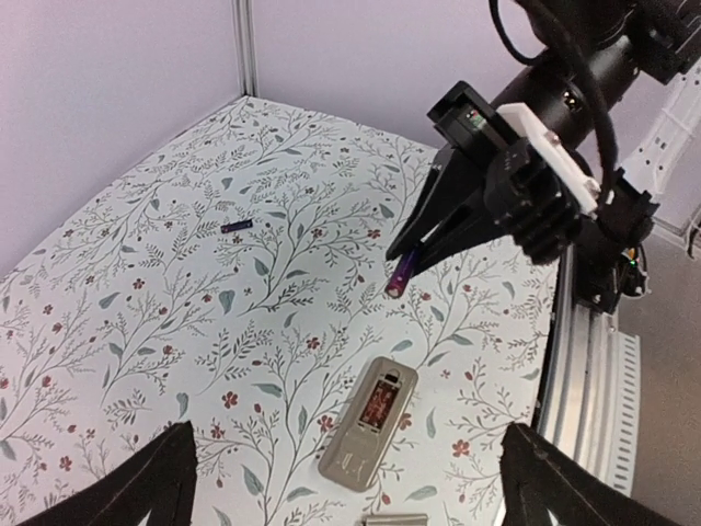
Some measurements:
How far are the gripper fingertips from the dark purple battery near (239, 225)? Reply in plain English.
Straight-line range from the fingertips to the dark purple battery near (239, 225): 430 mm.

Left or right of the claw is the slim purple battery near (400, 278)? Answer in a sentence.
With respect to the fingers, the slim purple battery near (400, 278) is located on the right.

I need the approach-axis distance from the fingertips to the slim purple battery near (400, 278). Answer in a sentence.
The along-axis distance from the fingertips to the slim purple battery near (400, 278) works out to 115 mm.

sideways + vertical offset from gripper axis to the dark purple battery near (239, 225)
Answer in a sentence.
The alignment correction needed for the dark purple battery near (239, 225) in the gripper frame is 147 mm left and 82 mm down.

